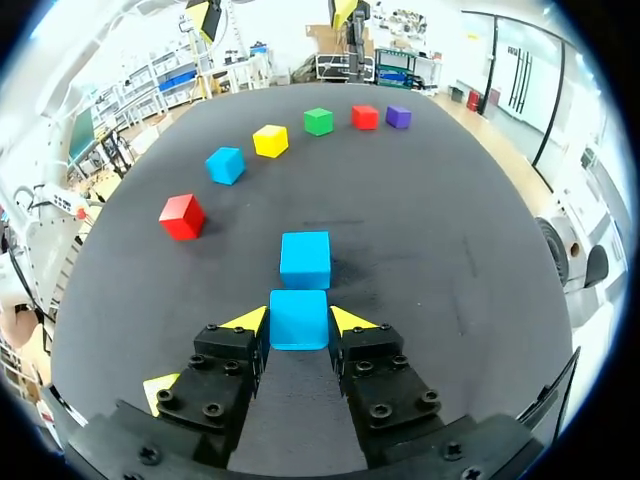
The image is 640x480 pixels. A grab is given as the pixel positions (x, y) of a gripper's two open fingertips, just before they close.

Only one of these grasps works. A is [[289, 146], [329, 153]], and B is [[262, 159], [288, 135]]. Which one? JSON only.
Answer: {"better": "B", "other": "misses"}

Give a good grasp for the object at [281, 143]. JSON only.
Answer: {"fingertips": [[248, 142], [303, 144]]}

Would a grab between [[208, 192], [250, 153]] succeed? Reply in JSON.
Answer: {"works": true}

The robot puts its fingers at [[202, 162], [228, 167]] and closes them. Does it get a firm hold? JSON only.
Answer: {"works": false, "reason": "finger_hits_object"}

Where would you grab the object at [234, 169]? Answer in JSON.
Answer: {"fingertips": [[206, 189], [248, 154]]}

